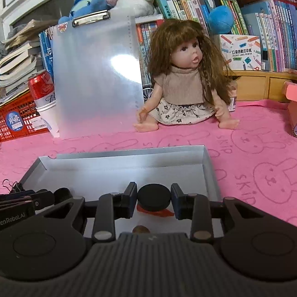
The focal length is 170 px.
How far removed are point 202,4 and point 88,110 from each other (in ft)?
1.391

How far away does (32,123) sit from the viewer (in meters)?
0.467

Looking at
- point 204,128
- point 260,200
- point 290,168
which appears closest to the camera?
point 260,200

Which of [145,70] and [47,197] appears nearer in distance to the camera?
[47,197]

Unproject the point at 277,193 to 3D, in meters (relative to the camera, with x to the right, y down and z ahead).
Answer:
(0.176, 0.062, 0.177)

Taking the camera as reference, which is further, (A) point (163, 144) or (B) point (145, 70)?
(B) point (145, 70)

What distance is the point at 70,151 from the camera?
35.1 centimetres

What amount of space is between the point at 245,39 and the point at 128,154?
40.3 cm

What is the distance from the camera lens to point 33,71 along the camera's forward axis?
14.39 inches

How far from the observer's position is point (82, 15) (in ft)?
1.112

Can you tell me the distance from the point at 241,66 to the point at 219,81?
0.403 feet

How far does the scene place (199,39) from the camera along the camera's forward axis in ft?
0.918

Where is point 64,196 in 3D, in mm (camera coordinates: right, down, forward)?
(-125, 72, 223)

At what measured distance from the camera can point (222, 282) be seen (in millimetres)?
33

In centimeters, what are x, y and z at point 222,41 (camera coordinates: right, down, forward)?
(18.3, -26.4, 33.0)

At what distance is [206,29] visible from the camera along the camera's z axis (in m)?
0.349

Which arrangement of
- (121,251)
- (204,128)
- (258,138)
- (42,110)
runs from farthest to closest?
(42,110) > (204,128) > (258,138) > (121,251)

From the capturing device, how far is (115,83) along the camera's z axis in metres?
0.378

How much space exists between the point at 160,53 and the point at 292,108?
0.318m

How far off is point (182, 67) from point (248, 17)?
29.5cm

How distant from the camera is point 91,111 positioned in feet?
1.288

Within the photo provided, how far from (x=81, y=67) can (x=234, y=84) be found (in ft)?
1.229
